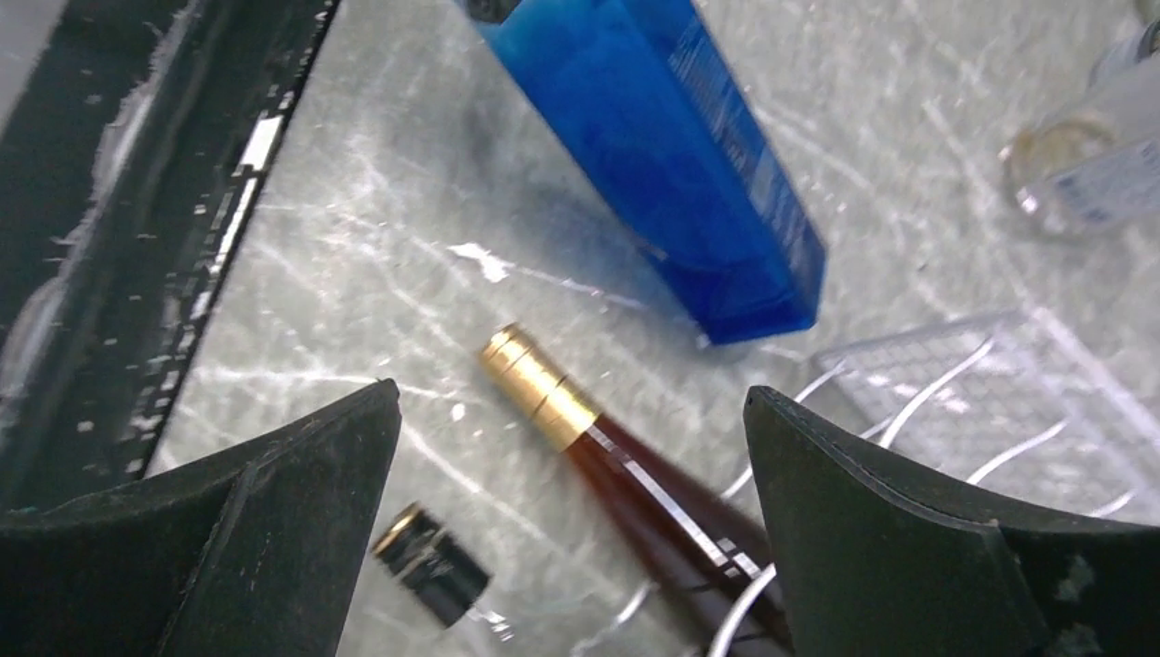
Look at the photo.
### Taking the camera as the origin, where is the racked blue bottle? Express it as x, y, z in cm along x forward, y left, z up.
(21.3, -0.9, 9.5)

